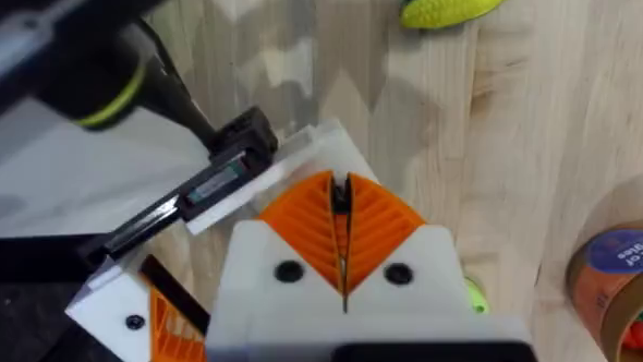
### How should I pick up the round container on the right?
Grip it gently by its sides and keep it upright so nothing spills out.

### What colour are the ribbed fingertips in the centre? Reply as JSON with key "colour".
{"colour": "orange"}

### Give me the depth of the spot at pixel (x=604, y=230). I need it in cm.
39.5

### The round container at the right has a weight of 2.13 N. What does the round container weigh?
The round container weighs 2.13 N.

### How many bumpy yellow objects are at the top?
Just one.

